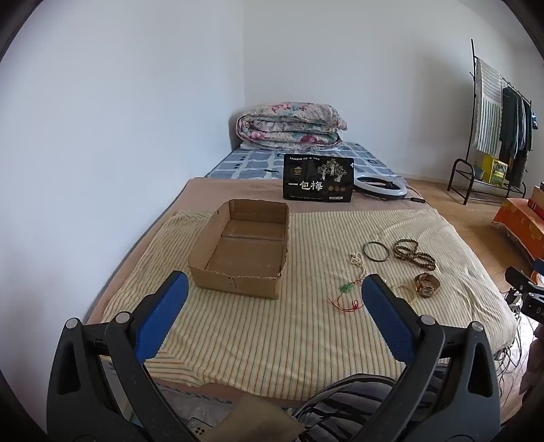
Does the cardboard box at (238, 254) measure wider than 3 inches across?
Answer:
yes
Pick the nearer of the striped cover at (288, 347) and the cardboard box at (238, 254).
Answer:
the striped cover
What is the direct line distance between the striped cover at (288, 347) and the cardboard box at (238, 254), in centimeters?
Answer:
23.5 centimeters
